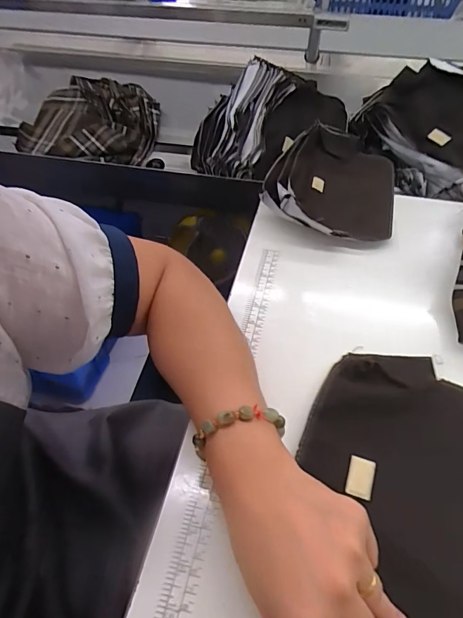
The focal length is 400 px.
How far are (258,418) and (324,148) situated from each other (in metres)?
0.496

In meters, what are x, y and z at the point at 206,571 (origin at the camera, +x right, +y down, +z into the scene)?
(-0.017, 0.182, 0.276)

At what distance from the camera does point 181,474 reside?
317 mm

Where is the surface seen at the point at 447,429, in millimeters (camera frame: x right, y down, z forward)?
(177, 98, 325)

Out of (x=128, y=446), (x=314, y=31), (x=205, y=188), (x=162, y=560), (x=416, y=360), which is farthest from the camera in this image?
(x=314, y=31)

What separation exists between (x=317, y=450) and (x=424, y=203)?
0.417 metres

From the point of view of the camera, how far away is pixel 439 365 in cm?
38.3

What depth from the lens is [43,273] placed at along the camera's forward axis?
278 mm

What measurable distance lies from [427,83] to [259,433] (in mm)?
630

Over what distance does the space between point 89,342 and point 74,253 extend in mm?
69

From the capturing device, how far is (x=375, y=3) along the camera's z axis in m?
1.100

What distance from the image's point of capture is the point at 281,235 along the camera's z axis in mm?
518

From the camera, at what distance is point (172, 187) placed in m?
0.670

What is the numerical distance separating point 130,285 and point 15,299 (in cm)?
9.2

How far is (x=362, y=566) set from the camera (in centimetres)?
21.8

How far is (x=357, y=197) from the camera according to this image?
568 millimetres

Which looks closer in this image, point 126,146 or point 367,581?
point 367,581

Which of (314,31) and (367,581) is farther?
(314,31)

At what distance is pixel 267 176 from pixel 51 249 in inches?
14.16

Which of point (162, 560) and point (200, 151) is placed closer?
point (162, 560)

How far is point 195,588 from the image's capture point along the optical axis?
269mm

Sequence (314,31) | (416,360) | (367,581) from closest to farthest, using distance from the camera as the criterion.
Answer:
(367,581) → (416,360) → (314,31)

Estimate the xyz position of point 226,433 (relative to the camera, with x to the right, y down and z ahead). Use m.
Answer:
(-0.003, 0.087, 0.278)
